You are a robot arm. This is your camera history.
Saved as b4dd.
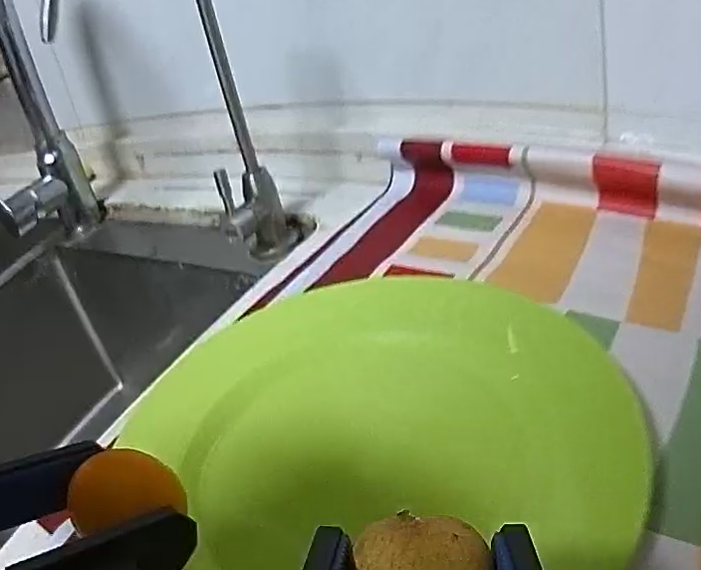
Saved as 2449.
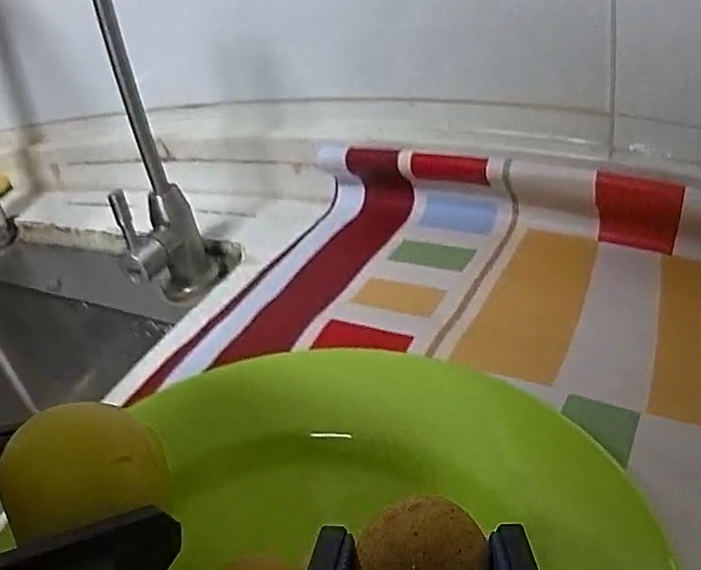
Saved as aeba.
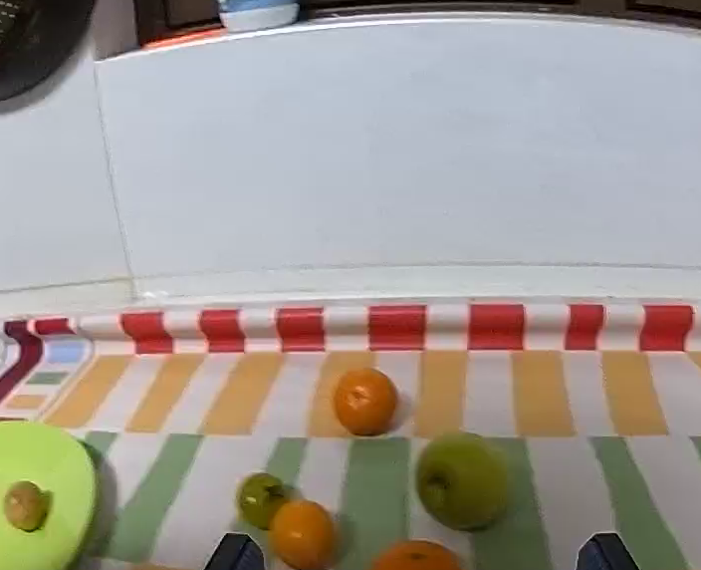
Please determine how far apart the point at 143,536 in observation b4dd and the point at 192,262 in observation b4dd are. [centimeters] 36
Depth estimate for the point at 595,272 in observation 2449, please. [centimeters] 27
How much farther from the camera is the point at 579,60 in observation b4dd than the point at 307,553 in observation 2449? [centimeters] 17
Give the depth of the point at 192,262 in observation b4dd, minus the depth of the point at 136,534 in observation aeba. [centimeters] 17
